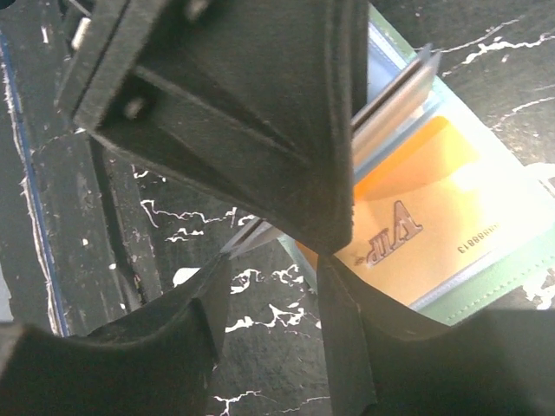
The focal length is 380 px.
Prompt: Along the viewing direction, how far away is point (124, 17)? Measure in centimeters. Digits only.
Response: 6.8

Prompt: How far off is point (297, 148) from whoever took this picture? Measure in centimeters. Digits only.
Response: 9.4

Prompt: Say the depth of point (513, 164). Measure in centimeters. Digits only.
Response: 14.8

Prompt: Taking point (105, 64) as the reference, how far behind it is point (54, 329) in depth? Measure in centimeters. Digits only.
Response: 19.8

